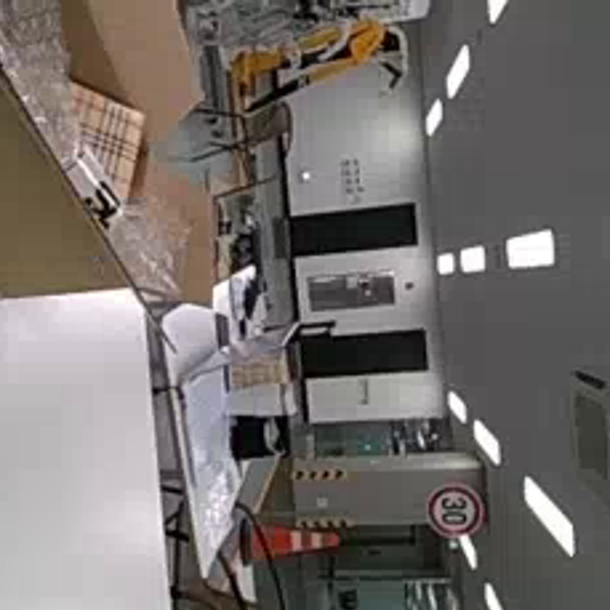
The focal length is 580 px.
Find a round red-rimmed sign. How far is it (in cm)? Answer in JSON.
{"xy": [456, 507], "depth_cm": 480.9}
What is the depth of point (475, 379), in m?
8.06
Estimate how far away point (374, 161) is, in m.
10.63
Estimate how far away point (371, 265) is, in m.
10.79
